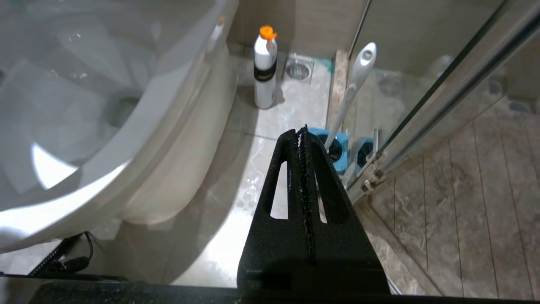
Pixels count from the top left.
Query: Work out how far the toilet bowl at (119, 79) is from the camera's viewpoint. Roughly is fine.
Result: 0.58 m.
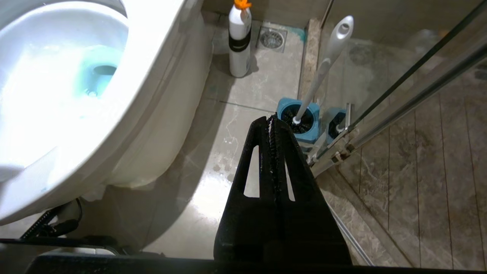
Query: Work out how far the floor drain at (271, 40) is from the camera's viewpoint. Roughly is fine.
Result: 0.88 m.
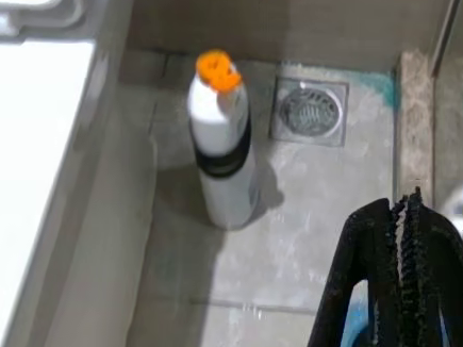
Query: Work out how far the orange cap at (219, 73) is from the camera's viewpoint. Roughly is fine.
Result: 0.63 m.
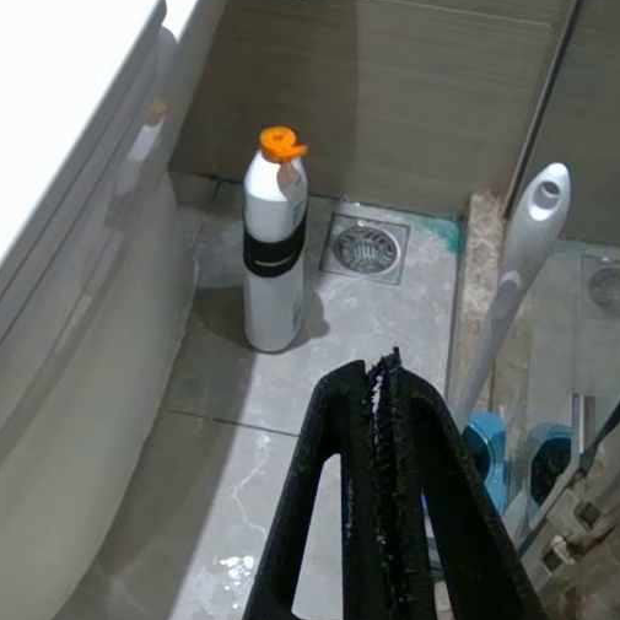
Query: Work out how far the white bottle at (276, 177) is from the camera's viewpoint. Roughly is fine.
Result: 0.70 m.
